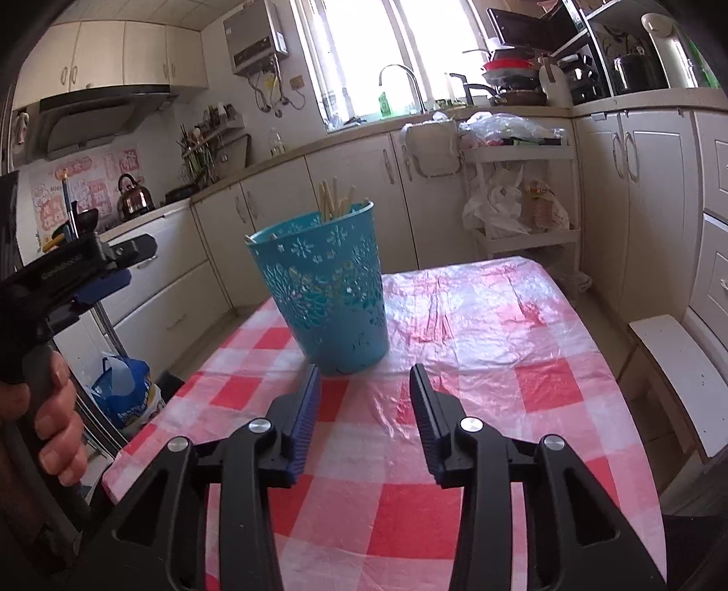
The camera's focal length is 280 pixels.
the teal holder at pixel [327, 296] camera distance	24.5 centimeters
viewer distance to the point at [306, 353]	30.0 centimeters
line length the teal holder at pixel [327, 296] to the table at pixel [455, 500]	19.2 centimeters
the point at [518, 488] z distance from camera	13.0 centimeters
